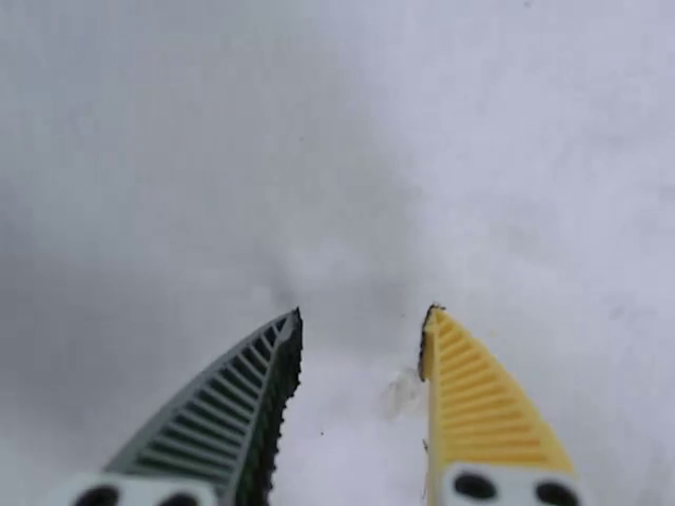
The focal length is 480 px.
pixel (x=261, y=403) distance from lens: 96 mm
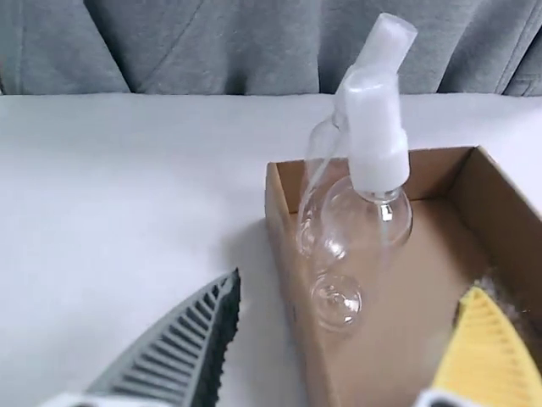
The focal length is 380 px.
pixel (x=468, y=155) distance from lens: 296 mm
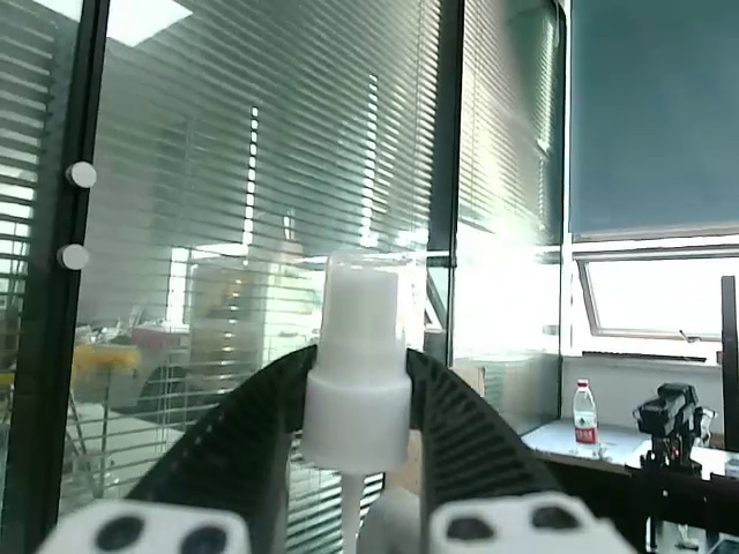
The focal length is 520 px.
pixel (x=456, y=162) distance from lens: 1305 mm
